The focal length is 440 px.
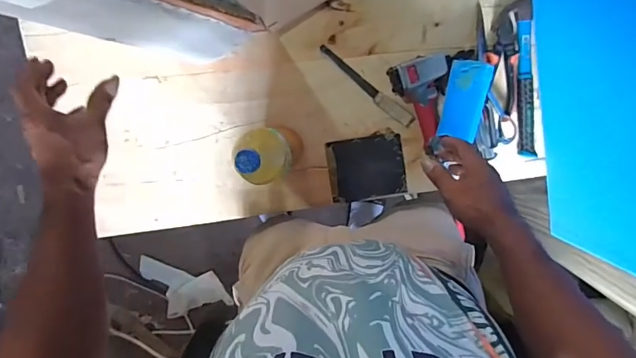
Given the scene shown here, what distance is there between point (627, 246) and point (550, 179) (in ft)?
0.595

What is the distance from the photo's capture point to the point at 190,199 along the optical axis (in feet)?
2.766

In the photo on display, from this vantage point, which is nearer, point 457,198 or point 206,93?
point 457,198

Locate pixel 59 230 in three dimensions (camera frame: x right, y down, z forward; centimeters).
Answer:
(-25.6, 5.1, 43.4)

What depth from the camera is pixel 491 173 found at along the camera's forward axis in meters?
0.535

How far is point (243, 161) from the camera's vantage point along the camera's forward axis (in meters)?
0.547

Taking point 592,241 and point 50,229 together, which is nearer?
point 50,229

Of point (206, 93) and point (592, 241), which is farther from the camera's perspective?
point (206, 93)

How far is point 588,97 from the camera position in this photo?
26.64 inches

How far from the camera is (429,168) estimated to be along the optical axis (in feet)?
1.837

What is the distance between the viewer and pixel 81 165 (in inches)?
18.06

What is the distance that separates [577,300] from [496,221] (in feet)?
0.351

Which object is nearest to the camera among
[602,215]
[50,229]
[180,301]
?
[50,229]

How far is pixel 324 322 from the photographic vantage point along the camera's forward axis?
33.4 centimetres

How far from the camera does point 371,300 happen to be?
33.8 centimetres

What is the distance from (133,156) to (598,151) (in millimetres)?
800

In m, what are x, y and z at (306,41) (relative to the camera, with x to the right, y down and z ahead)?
(-0.021, -0.245, 0.780)

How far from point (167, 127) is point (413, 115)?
0.460 m

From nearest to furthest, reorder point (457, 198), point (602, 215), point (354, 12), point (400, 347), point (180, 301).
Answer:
point (400, 347) < point (457, 198) < point (602, 215) < point (354, 12) < point (180, 301)

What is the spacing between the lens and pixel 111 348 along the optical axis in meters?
1.330

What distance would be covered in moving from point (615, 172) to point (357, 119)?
0.405 meters

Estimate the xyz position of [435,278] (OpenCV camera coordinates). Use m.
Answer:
(0.114, 0.097, 0.427)

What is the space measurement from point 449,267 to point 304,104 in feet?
1.286
